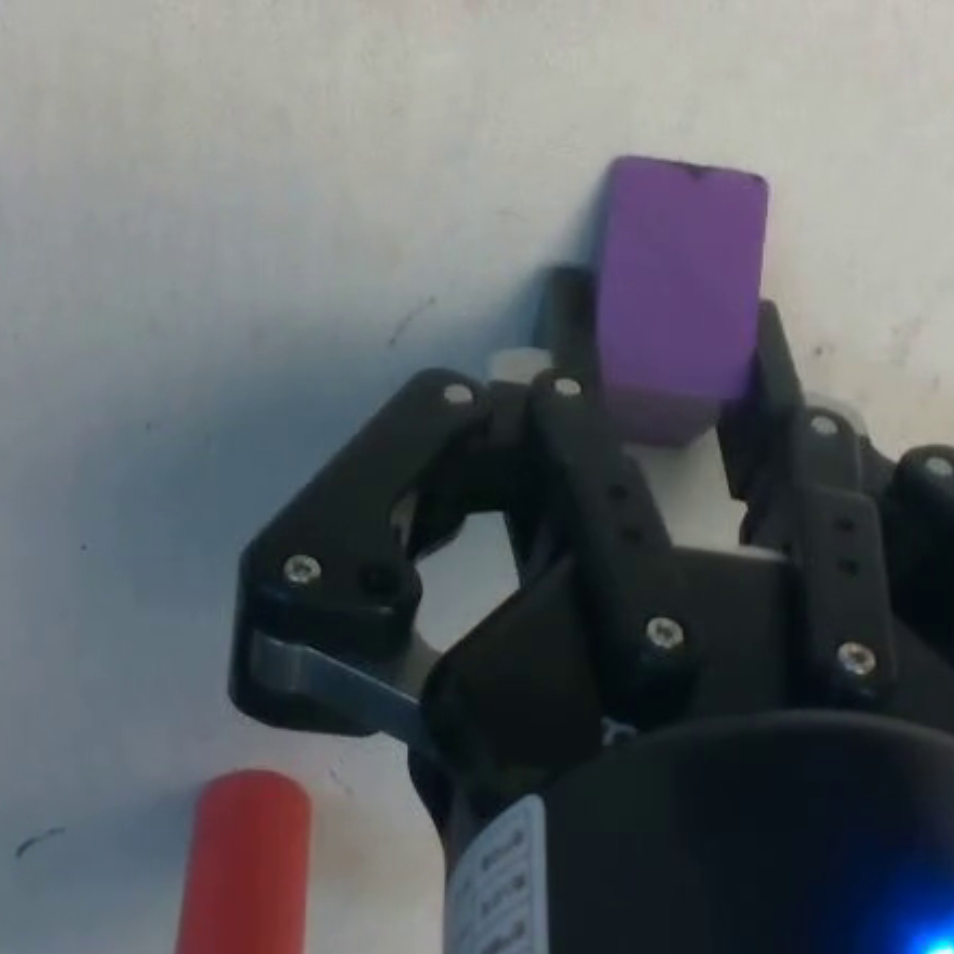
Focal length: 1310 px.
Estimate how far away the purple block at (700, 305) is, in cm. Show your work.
Real span ≈ 2.9 cm
Endpoints: (596, 296), (758, 311)
Span in pixels = √((758 − 596)² + (311 − 296)²) = 163 px
Distance = focal length × real span / span in pixels = 1310 × 2.9 / 163 = 23.3 cm
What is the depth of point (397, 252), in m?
0.242
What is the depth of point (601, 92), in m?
0.226
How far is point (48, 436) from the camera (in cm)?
26.0
